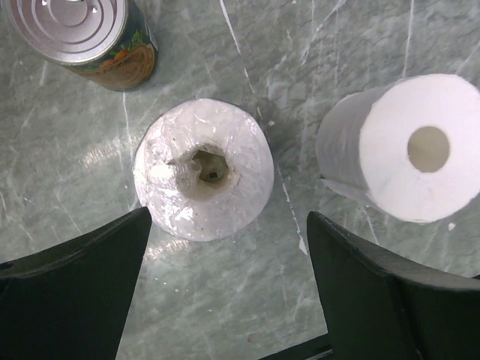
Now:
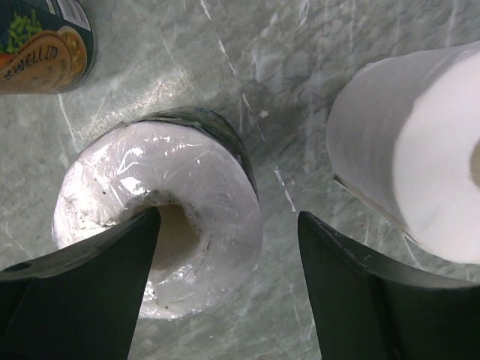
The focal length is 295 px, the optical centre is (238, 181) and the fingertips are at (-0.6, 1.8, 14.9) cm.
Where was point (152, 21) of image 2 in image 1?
[200, 50]
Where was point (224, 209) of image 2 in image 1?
[252, 158]
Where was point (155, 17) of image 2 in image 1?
[202, 48]
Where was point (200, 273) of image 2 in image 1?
[230, 202]
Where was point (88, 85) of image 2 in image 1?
[147, 88]
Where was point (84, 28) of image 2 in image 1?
[155, 49]
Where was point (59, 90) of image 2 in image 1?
[127, 88]
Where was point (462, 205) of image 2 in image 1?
[404, 176]
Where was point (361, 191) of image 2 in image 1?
[340, 178]
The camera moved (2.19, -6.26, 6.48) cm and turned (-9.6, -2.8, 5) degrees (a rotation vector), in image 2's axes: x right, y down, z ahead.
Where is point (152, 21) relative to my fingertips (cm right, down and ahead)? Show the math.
Match in image 1: (200, 50)
Lens distortion: small
With the camera's turn undone = (200, 50) rotated by (9.6, 2.8, -5) degrees = (197, -10)
Shift in x = 197 − 152 = 45 px
Pixels from centre = 197 − 238 = -41 px
Depth = (focal length × move right − pixels from centre × move ahead) ÷ shift = (295 × 2.19 − (-41) × 6.48) ÷ 45 = (646.05 − (-265.68)) ÷ 45 = 911.73 ÷ 45 = 20.3 cm
Right of the camera ≈ -6.0 cm
Down from the camera ≈ -11.2 cm
From the fingertips = (right, down, depth) − fingertips = (-6.0, -11.2, 20.3) − (-0.6, 1.8, 14.9) = (-5.4, -13.0, 5.4) cm
Is that point where the fingertips would close? no
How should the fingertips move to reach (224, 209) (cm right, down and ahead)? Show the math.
Match in image 1: (252, 158)
Lens distortion: small
With the camera's turn undone = (252, 158) rotated by (9.6, 2.8, -5) degrees = (263, 105)
Shift in y = 105 − 209 = -104 px
Pixels from centre = 105 − 181 = -76 px
Depth = (focal length × move down − pixels from centre × move ahead) ÷ shift = (295 × (-6.26) − (-76) × 6.48) ÷ (-104) = (-1846.7 − (-492.48)) ÷ (-104) = -1354.22 ÷ (-104) = 13.0 cm
Right of the camera = (x − centre x) × depth ÷ focal length = (224 − 238) × 13.0 ÷ 295 = -0.6 cm
Down from the camera = (y − centre y) × depth ÷ focal length = (209 − 181) × 13.0 ÷ 295 = 1.2 cm
From the fingertips = (right, down, depth) − fingertips = (-0.6, 1.2, 13.0) − (-0.6, 1.8, 14.9) = (0.0, -0.6, -1.9) cm
Is that point where the fingertips would close? maybe
